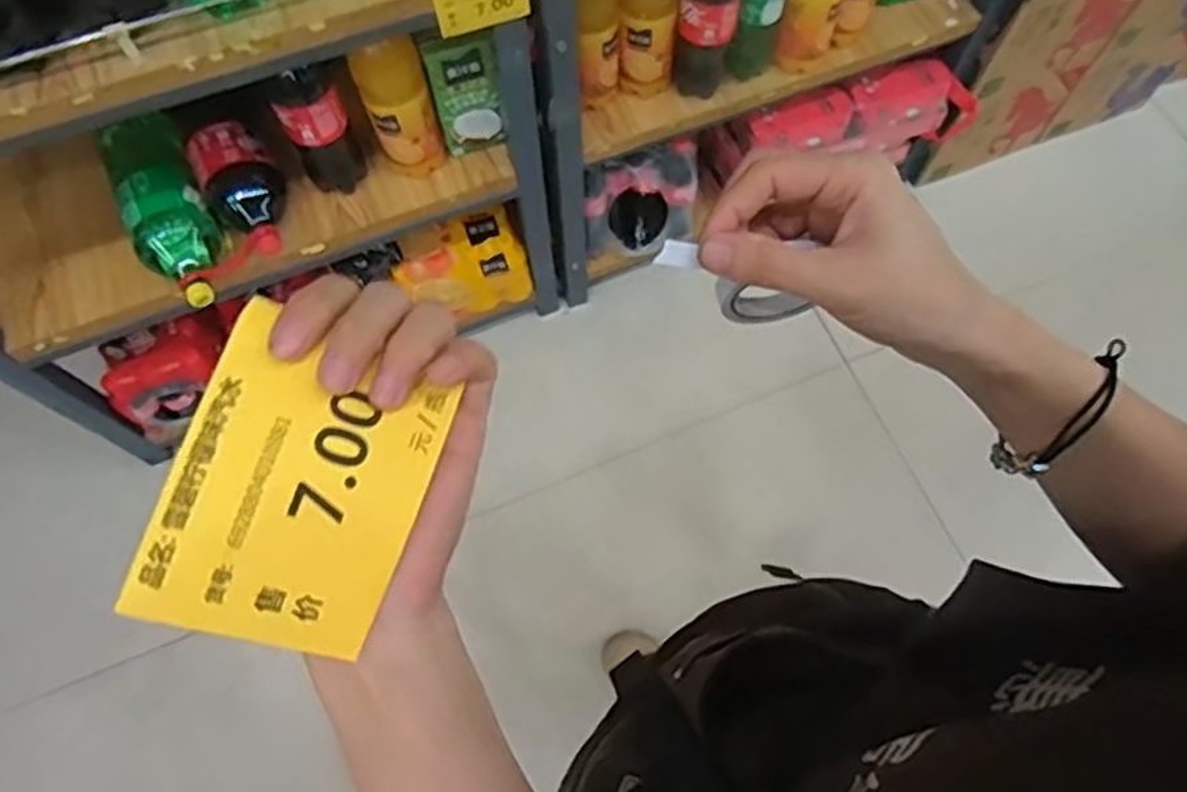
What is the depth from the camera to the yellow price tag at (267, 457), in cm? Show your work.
Opposite edges: (272, 300), (140, 621)
Physical size across the view ~ 11.2 cm
Size in pixels = sqrt((272 - 140)**2 + (621 - 300)**2) = 347 px
Focal length ~ 800 px
Distance from the camera = focal length * physical size / size in pixels = 800 * 11.2 / 347 = 25.8 cm
